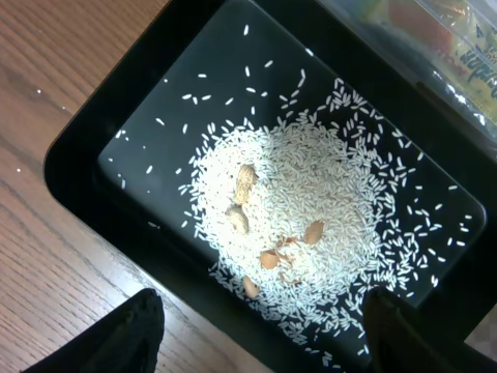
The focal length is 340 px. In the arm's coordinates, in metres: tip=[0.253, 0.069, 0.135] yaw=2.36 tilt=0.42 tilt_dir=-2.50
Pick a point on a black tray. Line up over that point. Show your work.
Black tray: pixel (86, 179)
Going straight down, the gripper lands at: (245, 226)
Error right in the image ~ -0.109 m
Error up in the image ~ 0.032 m
Image right, in the arm's axes = (cos(yaw), sin(yaw)) = (cos(2.36), sin(2.36)) = (-0.710, 0.704)
Image up, in the arm's axes = (-sin(yaw), cos(yaw)) = (-0.704, -0.710)
Move = error right * image right + error up * image up = -0.109 * (-0.710, 0.704) + 0.032 * (-0.704, -0.710) = (0.055, -0.099) m
Goal = tip + move = (0.253, 0.069) + (0.055, -0.099) = (0.308, -0.030) m
Length of the move = sqrt(0.055**2 + (-0.099)**2) = 0.113 m
Lined up to begin with (within 0.02 m)? 0.113 >= 0.02, so no
